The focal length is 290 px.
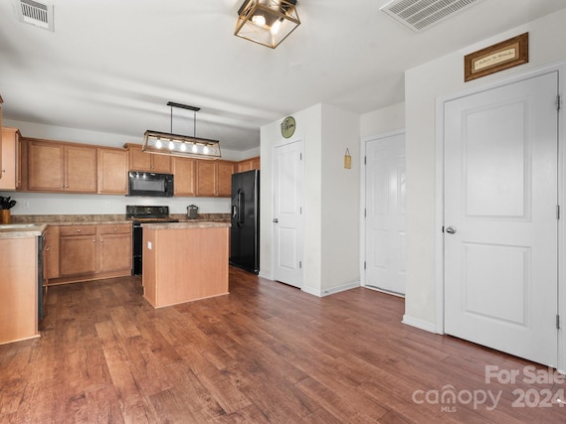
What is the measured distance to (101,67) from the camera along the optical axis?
2.67m

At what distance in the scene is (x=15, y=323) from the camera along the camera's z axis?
2.33 meters

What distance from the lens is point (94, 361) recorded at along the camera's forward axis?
6.67 ft

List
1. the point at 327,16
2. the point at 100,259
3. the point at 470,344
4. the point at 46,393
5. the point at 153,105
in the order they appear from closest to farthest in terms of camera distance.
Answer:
1. the point at 46,393
2. the point at 327,16
3. the point at 470,344
4. the point at 153,105
5. the point at 100,259

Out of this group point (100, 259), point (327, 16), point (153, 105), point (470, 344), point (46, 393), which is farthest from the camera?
point (100, 259)

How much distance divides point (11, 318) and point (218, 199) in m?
4.45

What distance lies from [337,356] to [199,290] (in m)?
1.96

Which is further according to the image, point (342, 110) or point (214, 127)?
point (214, 127)

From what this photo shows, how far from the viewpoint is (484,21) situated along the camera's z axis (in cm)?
218

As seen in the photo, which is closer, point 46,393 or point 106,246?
point 46,393

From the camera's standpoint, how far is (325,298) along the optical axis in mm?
3656

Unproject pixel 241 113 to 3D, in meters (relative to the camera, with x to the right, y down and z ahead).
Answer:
(-0.61, -1.42, 4.10)

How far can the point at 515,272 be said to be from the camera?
2.28 m

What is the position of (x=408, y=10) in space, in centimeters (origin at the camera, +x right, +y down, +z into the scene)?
(85, -139, 201)

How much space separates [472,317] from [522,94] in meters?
1.80

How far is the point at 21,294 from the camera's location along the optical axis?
7.74 ft

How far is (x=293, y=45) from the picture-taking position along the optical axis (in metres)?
2.39

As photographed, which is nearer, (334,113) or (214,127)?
(334,113)

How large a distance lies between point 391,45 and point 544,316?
2.38 meters

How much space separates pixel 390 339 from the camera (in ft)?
8.34

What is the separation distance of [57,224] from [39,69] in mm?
2277

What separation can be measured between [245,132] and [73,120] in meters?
2.71

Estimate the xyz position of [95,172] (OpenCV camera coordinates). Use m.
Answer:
(-3.13, -0.66, 4.63)
